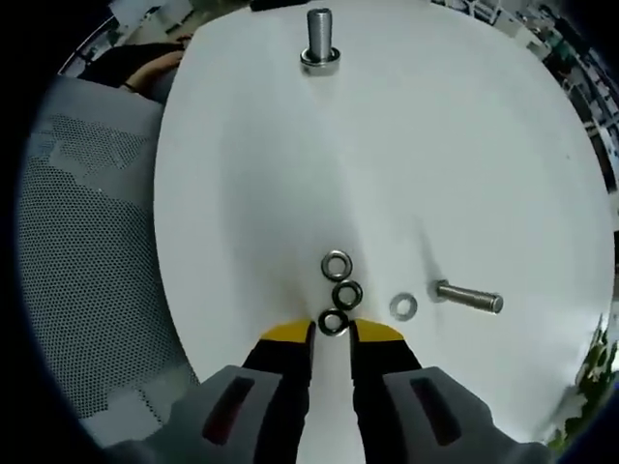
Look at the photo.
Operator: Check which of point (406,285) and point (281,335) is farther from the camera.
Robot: point (406,285)
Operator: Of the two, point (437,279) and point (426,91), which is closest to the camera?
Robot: point (437,279)
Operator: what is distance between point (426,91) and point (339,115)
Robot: 0.097 m
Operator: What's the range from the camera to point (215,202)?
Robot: 0.135 m
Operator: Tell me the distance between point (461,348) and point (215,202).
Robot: 0.223 m
